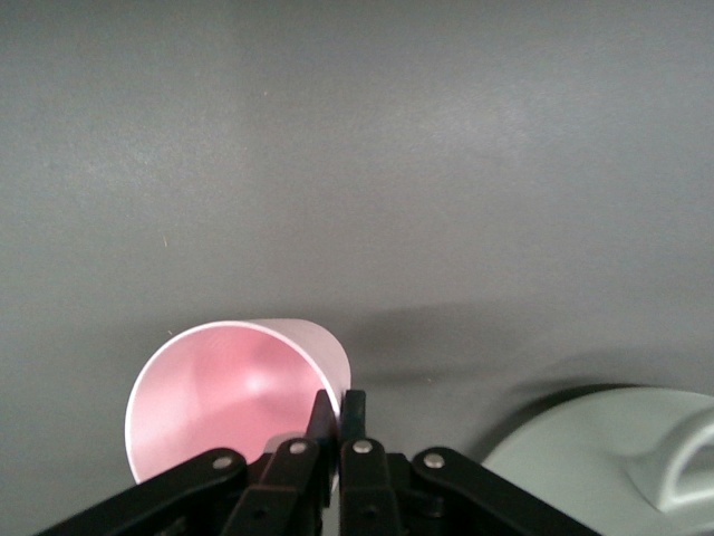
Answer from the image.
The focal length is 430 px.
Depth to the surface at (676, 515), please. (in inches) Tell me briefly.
It's about 6.8 in away.

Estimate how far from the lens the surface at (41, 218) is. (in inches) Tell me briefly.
It's about 11.4 in away.

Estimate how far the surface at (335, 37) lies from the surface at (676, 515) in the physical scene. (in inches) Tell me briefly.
Approximately 11.7 in.

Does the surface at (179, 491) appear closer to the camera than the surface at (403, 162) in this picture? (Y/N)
Y

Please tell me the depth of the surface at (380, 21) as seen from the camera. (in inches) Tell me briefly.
The camera is 10.4 in from the surface at (380, 21).

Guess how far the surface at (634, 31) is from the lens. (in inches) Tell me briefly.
Around 10.2 in.

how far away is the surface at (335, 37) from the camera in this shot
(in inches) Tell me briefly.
That's 10.5 in.

